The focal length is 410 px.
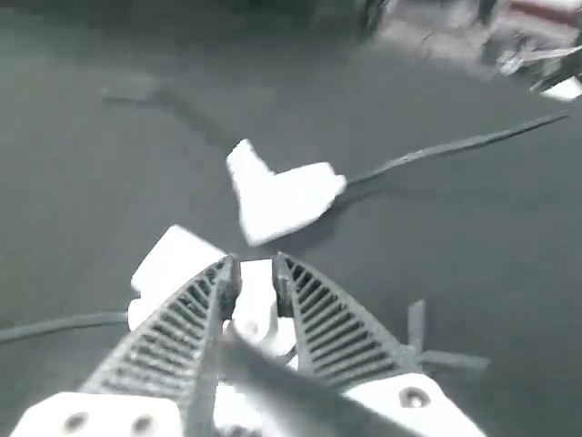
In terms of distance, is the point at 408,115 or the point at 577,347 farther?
the point at 408,115

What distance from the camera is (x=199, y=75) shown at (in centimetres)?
31.5

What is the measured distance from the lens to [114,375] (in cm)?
8.3

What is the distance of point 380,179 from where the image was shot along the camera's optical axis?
27.4cm

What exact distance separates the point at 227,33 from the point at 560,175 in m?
0.269

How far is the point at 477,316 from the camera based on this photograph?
23.2cm

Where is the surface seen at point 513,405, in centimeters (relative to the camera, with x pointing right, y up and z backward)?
(11.6, -9.8, -21.0)

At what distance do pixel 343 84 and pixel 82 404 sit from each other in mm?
285

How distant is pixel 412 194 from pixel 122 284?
0.186m

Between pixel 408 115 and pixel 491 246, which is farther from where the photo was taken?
pixel 408 115

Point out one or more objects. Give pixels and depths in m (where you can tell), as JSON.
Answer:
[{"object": "white connector", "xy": [255, 314]}, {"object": "angled white plug", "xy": [277, 199], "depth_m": 0.235}]

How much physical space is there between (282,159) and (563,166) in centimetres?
19.1

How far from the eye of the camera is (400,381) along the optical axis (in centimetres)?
8.0

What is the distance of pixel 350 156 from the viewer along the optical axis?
0.929 ft

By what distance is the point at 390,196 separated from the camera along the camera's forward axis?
0.881 feet

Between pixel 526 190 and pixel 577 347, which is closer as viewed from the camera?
pixel 577 347

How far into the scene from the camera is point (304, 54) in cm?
32.9

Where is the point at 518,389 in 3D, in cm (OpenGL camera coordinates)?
(12.0, -9.1, -21.4)
